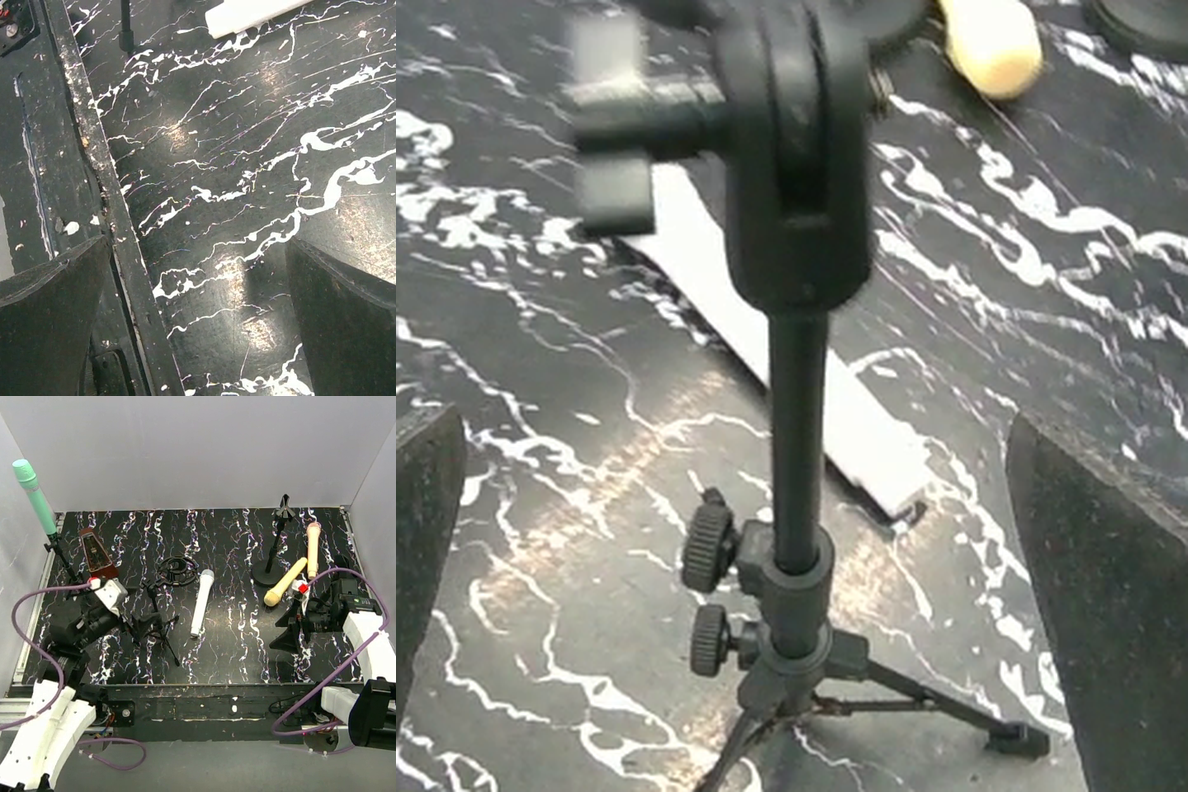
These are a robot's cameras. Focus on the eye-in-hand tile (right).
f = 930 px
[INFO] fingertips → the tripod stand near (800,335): 0.022 meters.
